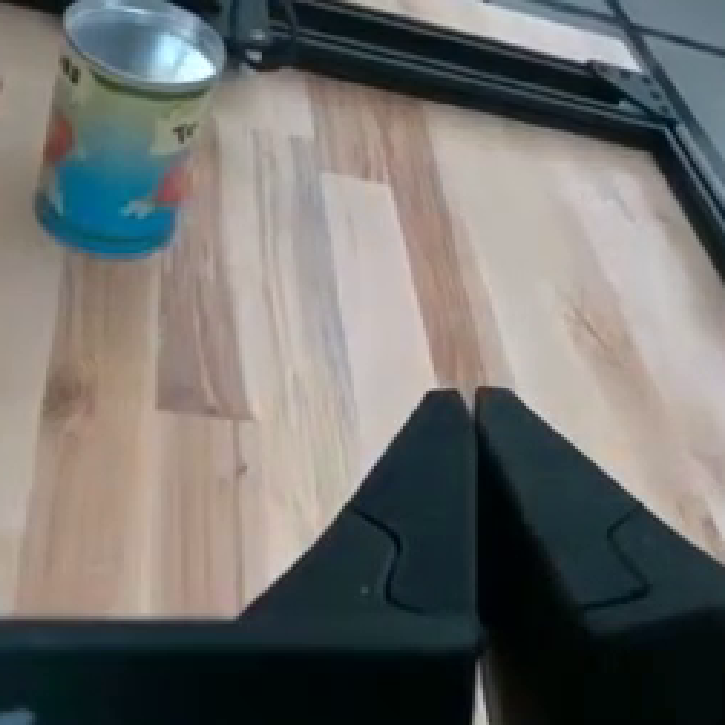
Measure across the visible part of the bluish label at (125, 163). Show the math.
Real size: about 6.1 cm
Edge pixels: (47, 146), (187, 178)
Apparent size = sqrt((187 - 47)^2 + (178 - 146)^2) = 144 px
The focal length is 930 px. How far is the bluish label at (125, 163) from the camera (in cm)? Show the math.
Distance = focal length * real size / apparent size = 930 * 6.1 / 144 = 39.4 cm
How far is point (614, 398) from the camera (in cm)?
47.3
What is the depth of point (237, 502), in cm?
35.5
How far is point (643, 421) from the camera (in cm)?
46.6
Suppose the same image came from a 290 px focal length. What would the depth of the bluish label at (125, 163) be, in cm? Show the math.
Distance = focal length * real size / apparent size = 290 * 6.1 / 144 = 12.3 cm
